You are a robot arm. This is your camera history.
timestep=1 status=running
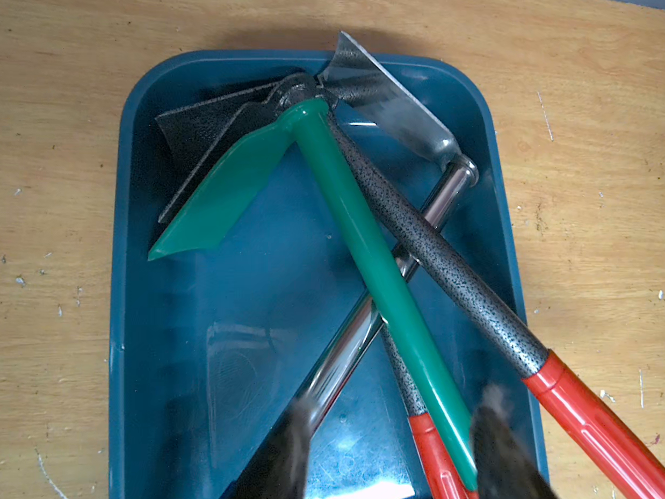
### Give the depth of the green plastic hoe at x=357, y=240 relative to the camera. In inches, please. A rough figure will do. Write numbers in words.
Eight inches

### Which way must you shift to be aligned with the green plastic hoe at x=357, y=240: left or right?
Left

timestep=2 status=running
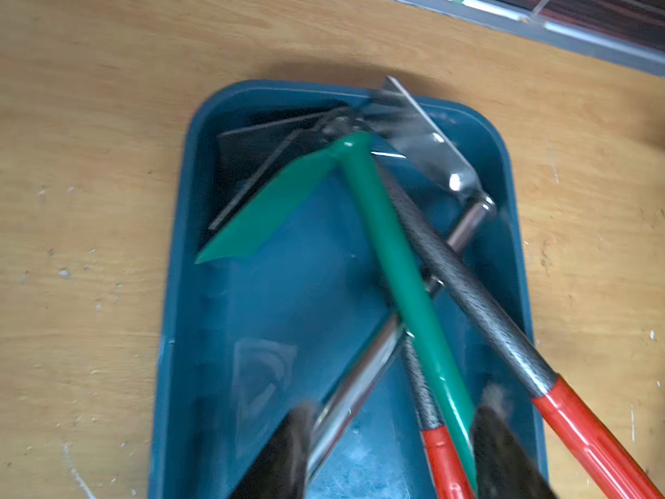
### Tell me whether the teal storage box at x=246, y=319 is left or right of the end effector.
Left

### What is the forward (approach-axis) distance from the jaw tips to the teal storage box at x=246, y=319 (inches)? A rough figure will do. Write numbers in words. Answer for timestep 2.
Six inches

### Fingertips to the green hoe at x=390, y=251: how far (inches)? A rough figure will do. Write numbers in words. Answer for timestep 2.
Six inches

